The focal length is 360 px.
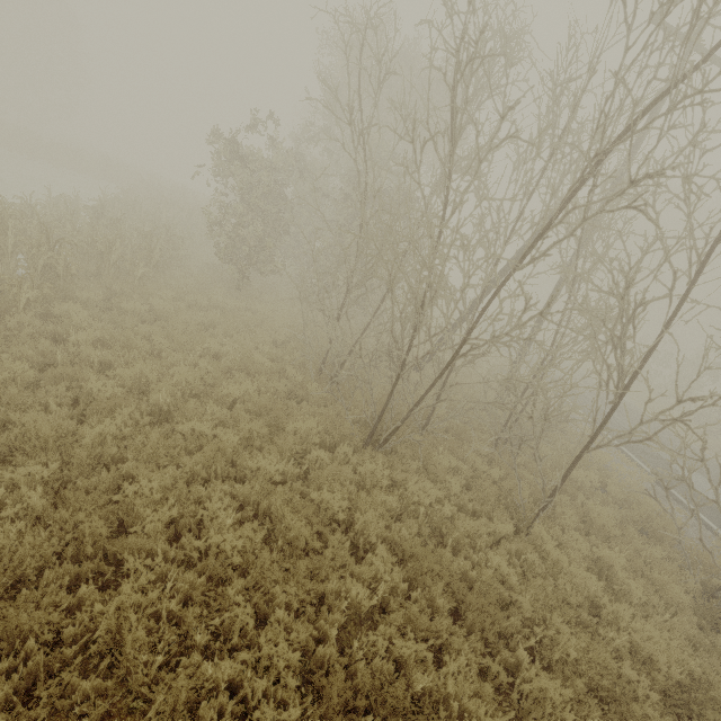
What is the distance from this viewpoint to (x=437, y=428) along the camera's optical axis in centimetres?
930

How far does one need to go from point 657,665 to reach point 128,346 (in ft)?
35.6

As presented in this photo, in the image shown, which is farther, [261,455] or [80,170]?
[80,170]

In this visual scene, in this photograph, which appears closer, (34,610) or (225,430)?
(34,610)

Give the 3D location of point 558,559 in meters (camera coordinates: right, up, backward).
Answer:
(3.64, -3.66, -6.63)

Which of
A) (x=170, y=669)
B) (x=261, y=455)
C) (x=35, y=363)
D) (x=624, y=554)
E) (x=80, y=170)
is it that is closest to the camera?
(x=170, y=669)

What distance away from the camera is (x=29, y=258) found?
359 inches

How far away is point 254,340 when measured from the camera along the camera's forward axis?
423 inches

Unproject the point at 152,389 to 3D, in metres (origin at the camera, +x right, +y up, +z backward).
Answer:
(-4.38, -0.60, -7.59)

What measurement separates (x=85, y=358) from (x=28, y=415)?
2567mm

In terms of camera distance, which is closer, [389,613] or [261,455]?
[389,613]

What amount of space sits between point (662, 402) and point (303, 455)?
2944 cm

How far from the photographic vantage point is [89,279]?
37.8ft

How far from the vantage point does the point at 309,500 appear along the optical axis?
6281 mm

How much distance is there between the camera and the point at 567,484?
29.9 feet

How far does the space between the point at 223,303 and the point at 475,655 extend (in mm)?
11497

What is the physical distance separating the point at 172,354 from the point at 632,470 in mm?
14994

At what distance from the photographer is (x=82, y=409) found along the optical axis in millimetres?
6477

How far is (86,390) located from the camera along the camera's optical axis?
21.1 ft

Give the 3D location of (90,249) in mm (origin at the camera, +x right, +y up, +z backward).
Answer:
(-8519, 3504, -11383)

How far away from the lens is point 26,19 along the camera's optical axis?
3422 centimetres

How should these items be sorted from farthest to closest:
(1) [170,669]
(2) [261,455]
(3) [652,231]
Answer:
(3) [652,231] > (2) [261,455] > (1) [170,669]
